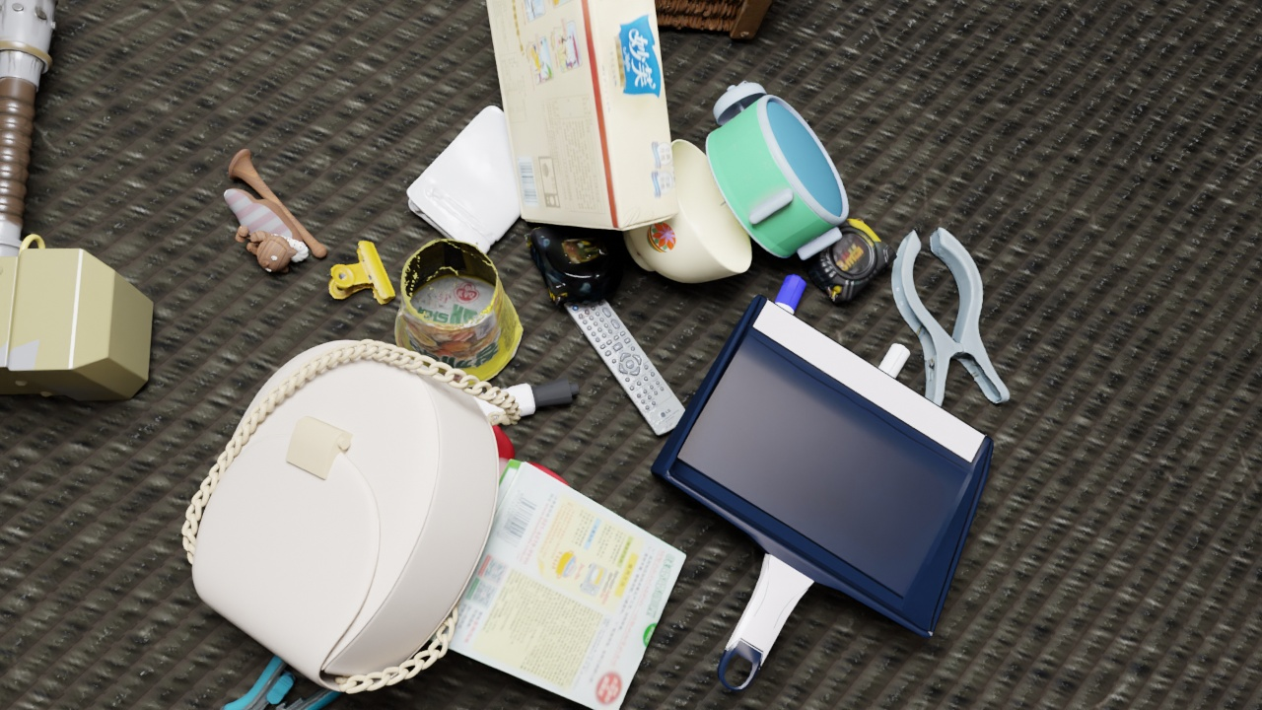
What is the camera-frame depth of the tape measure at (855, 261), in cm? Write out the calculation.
Opposite edges: (876, 233), (819, 289)
Actual span parallel to the image plane ≈ 6.9 cm
Span in the image = √((876 − 819)² + (289 − 233)²) = 80 px
Focal length ≈ 900 px
Depth = focal length × actual span / span in the image = 900 × 6.9 / 80 = 77.6 cm
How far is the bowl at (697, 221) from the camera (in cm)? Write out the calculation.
Opposite edges: (685, 140), (685, 283)
Actual span parallel to the image plane ≈ 11.7 cm
Span in the image = 283 − 140 = 143 px
Depth = focal length × actual span / span in the image = 900 × 11.7 / 143 = 73.6 cm
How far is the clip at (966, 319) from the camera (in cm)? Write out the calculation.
Opposite edges: (947, 231), (990, 401)
Actual span parallel to the image plane ≈ 15.3 cm
Span in the image = √((990 − 947)² + (401 − 231)²) = 175 px
Depth = focal length × actual span / span in the image = 900 × 15.3 / 175 = 78.7 cm
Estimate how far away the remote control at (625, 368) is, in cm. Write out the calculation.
Opposite edges: (583, 304), (673, 428)
Actual span parallel to the image plane ≈ 12.6 cm
Span in the image = √((673 − 583)² + (428 − 304)²) = 153 px
Depth = focal length × actual span / span in the image = 900 × 12.6 / 153 = 74.1 cm
